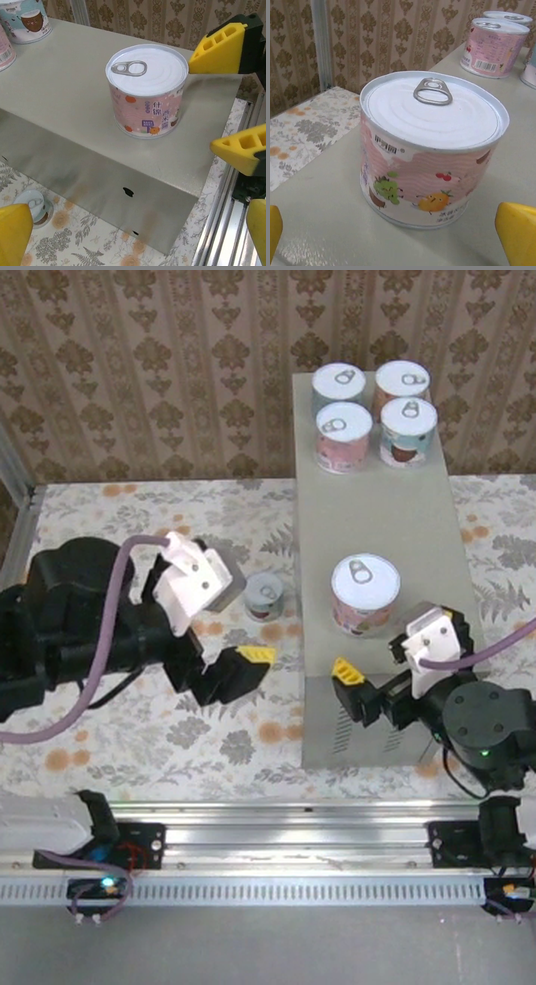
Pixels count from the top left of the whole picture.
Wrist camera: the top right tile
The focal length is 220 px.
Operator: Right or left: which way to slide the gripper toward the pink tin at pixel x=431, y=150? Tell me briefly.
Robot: Right.
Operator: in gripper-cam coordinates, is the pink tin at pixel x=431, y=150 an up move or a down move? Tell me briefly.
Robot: Up, in its own frame.
